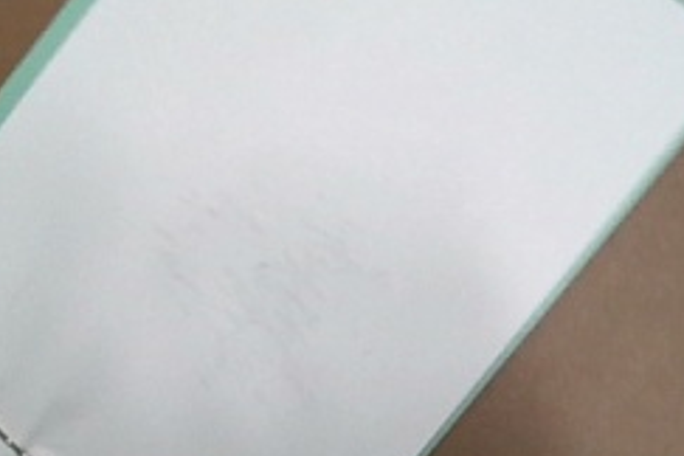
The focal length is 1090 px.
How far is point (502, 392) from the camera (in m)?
0.392
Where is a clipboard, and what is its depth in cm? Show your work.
Pixel: (344, 108)
Edges: (42, 34), (489, 376)
Size in the image = sqrt((489 - 42)^2 + (376 - 34)^2) = 563 px
Real size: about 22.1 cm
Distance from the camera = focal length * real size / size in the image = 1090 * 22.1 / 563 = 42.8 cm
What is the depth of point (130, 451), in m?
0.413
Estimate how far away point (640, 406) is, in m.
0.383
